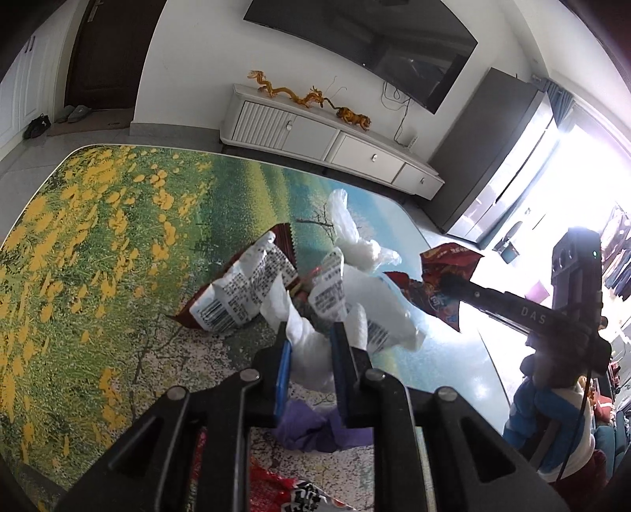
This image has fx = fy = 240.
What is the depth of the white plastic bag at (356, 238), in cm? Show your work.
True size ≈ 8.1 cm
Edges: (327, 204), (379, 266)
Apparent size = sqrt((379 - 327)^2 + (266 - 204)^2) = 81 px
Depth = focal length * true size / apparent size = 240 * 8.1 / 81 = 24.0 cm
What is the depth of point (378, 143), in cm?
140.9
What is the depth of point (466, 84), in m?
1.363
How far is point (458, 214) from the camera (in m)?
1.796
